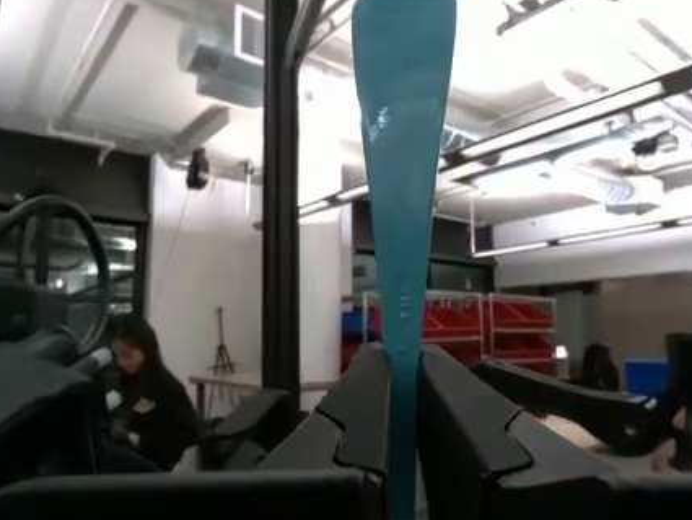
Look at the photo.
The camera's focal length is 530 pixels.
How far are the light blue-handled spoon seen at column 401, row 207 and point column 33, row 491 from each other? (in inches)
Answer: 2.8 in
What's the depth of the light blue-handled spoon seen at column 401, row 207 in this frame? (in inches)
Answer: 3.7 in
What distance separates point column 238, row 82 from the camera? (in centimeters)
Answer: 335.0 cm
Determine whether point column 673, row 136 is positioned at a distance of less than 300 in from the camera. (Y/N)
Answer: Y
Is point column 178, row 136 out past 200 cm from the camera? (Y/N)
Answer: Y
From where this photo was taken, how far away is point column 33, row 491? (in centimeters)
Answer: 3.5 cm
